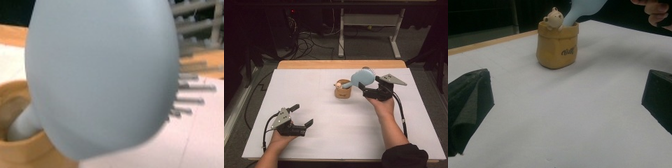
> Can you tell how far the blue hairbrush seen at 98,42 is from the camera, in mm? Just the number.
100
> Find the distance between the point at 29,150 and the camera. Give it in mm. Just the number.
174
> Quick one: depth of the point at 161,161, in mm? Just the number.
244
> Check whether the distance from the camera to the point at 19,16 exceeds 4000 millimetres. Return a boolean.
False
